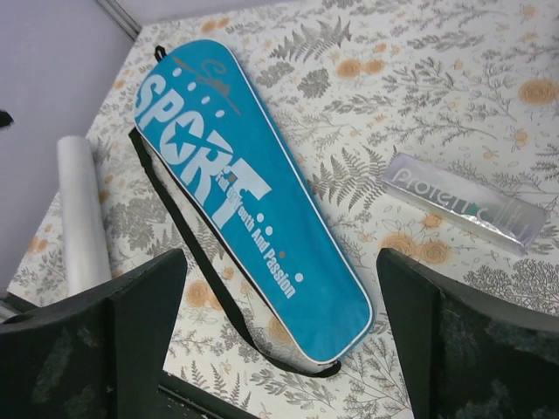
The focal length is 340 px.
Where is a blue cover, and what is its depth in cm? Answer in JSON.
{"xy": [201, 113], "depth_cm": 59.9}
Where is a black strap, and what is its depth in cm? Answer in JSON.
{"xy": [231, 310], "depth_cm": 46.9}
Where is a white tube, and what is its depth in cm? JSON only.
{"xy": [86, 257], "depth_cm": 55.7}
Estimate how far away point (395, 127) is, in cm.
47.9
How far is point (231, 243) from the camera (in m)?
0.489
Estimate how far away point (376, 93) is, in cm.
51.3
